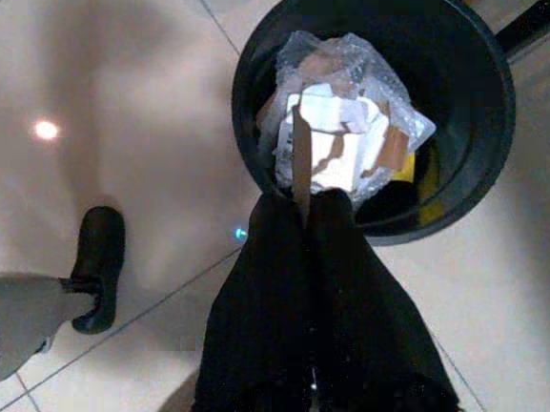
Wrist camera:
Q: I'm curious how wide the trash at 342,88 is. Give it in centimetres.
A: Something like 17.3 centimetres.
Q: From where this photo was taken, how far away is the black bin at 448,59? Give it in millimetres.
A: 412 millimetres or so.
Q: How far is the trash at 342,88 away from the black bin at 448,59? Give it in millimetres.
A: About 116 millimetres, straight-line.
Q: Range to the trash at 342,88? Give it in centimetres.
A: The camera is 42.4 centimetres from the trash at 342,88.
